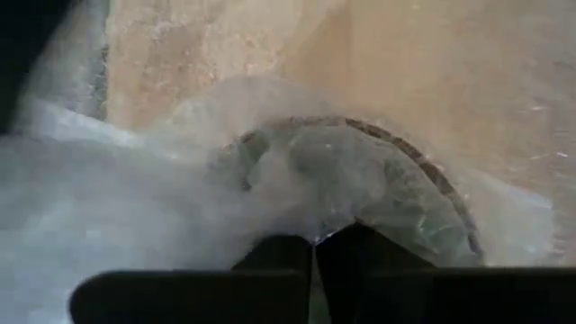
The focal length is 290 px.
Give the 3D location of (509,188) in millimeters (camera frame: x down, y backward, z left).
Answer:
(14, -153, -118)

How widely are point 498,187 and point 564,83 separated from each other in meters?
0.07

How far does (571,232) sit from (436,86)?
101 mm

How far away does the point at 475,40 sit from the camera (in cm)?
16.7

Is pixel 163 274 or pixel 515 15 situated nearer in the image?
pixel 163 274

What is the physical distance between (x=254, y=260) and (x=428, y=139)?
5.60 inches

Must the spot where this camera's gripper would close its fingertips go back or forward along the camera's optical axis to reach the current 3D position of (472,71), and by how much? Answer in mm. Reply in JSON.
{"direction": "forward", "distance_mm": 57}

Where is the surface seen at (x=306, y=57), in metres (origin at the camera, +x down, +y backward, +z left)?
(-0.064, -0.176, -0.012)

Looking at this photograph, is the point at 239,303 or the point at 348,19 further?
the point at 348,19

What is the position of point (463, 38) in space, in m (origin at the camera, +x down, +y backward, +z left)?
(-0.072, -0.168, -0.103)

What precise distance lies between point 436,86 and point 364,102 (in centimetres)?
4.2

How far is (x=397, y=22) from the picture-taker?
0.18 meters

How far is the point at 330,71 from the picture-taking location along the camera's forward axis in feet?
0.58

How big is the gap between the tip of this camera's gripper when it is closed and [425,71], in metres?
0.12

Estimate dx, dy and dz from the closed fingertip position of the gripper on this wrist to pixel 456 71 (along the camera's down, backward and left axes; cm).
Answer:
(-7.1, -5.9, -8.8)

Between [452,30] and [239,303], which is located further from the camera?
[452,30]

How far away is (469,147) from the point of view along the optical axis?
0.16m

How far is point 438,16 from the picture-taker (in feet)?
0.56

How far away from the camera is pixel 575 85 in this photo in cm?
15.5

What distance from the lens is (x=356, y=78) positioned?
17.6 cm

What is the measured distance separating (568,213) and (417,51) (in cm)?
11.6

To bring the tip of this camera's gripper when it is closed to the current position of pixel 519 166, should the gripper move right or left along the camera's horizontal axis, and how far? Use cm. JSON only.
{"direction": "right", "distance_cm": 11.5}

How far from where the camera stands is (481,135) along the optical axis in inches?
6.41

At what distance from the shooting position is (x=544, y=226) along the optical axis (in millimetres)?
147

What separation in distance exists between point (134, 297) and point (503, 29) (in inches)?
8.35
